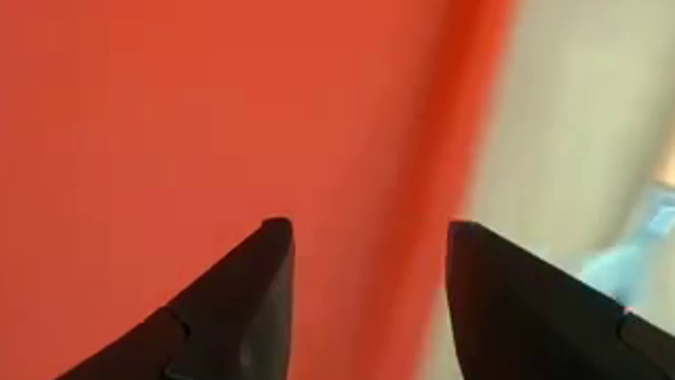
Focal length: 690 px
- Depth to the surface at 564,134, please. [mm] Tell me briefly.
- The depth of the surface at 564,134 is 250 mm.
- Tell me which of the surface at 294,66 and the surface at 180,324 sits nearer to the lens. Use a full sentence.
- Of the surface at 180,324 and the surface at 294,66, the one nearer the lens is the surface at 180,324.
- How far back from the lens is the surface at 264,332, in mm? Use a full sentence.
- From where the picture was taken, the surface at 264,332 is about 79 mm away.
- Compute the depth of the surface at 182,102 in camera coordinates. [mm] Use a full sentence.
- From the viewpoint of this photo, the surface at 182,102 is 243 mm away.
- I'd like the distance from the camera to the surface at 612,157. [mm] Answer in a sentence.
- The distance from the camera to the surface at 612,157 comes out to 248 mm.
